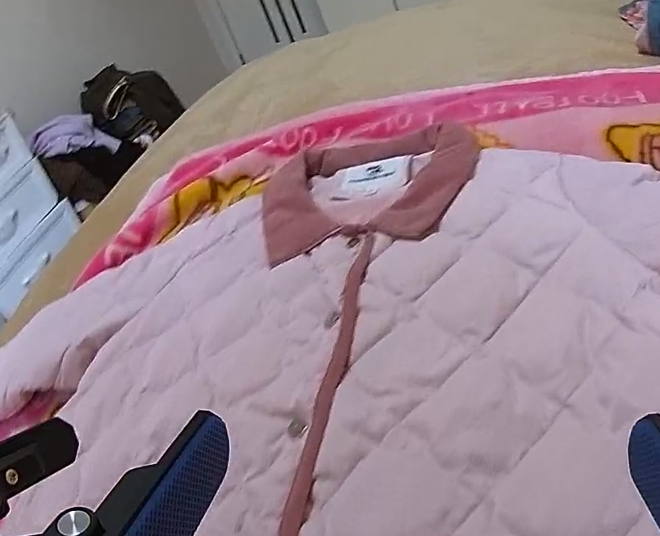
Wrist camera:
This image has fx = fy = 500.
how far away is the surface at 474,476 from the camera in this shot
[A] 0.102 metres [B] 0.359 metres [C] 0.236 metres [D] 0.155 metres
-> [C]
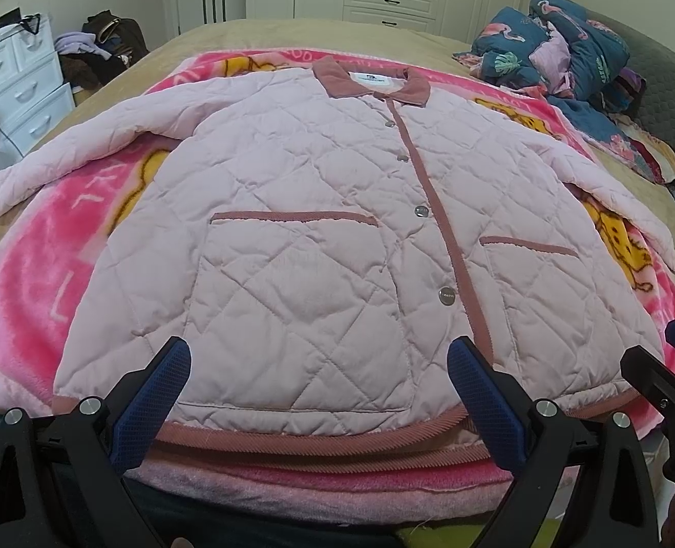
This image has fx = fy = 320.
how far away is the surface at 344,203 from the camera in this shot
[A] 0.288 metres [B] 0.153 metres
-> [A]
